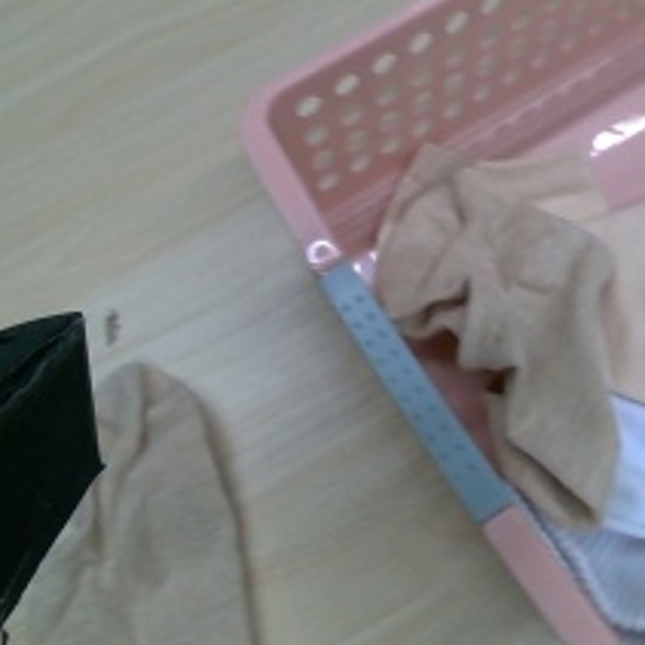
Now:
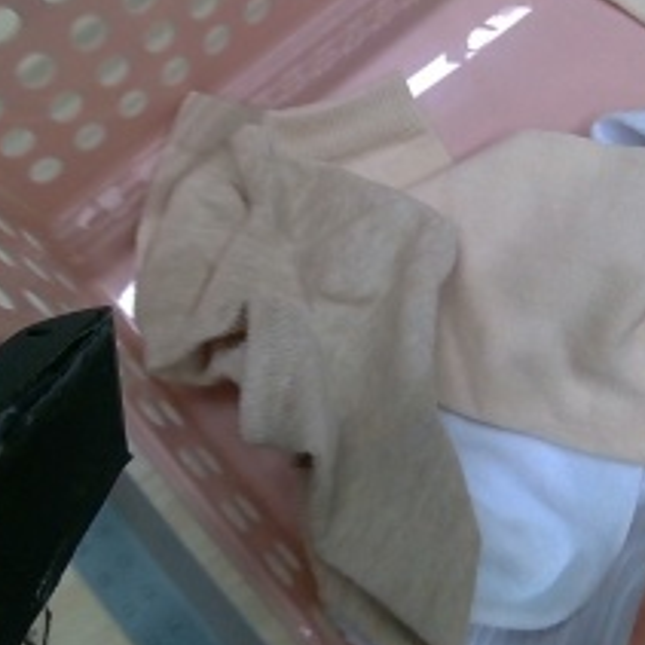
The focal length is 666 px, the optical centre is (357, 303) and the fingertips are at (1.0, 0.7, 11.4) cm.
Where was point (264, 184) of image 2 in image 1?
[477, 209]
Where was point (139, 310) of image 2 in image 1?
[380, 281]
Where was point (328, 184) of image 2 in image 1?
[521, 214]
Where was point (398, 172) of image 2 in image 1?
[570, 212]
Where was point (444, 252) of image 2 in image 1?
[605, 265]
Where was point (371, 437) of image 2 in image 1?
[548, 373]
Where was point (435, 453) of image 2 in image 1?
[594, 385]
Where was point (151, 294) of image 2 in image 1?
[391, 272]
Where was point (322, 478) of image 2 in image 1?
[518, 388]
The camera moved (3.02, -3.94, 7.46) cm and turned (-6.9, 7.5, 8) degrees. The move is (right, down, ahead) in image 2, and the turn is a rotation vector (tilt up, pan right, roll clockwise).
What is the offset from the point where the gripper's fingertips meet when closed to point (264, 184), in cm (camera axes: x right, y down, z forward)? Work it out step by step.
Match in image 1: (477, 209)
Lens distortion: small
Without the rotation = (477, 209) rotated by (6.9, -7.5, -8) degrees = (371, 117)
Shift in x = 371 - 264 = 107 px
Pixels from centre = 371 - 357 = 14 px
Depth = (focal length * move right - pixels from centre * move ahead) / shift = (666 * 3.02 - 14 * 7.46) / 107 = (2011.32 - 104.44) / 107 = 1906.88 / 107 = 17.8 cm
Right of the camera = (x - centre x) * depth / focal length = (264 - 357) * 17.8 / 666 = -2.5 cm
Down from the camera = (y - centre y) * depth / focal length = (184 - 303) * 17.8 / 666 = -3.2 cm
Offset = (right, down, depth) - fingertips = (-2.5, -3.2, 17.8) - (1.0, 0.7, 11.4) = (-3.5, -3.9, 6.4) cm
Is that point where the fingertips would close? no
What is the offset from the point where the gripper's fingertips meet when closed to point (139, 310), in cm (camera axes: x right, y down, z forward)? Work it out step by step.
Match in image 1: (380, 281)
Lens distortion: small
Without the rotation = (380, 281) rotated by (6.9, -7.5, -8) degrees = (284, 203)
Shift in x = 284 - 139 = 145 px
Pixels from centre = 284 - 357 = -73 px
Depth = (focal length * move right - pixels from centre * move ahead) / shift = (666 * 3.02 - (-73) * 7.46) / 145 = (2011.32 - (-544.58)) / 145 = 2555.9 / 145 = 17.6 cm
Right of the camera = (x - centre x) * depth / focal length = (139 - 357) * 17.6 / 666 = -5.8 cm
Down from the camera = (y - centre y) * depth / focal length = (310 - 303) * 17.6 / 666 = 0.2 cm
Offset = (right, down, depth) - fingertips = (-5.8, 0.2, 17.6) - (1.0, 0.7, 11.4) = (-6.8, -0.5, 6.2) cm
Is that point where the fingertips would close? no
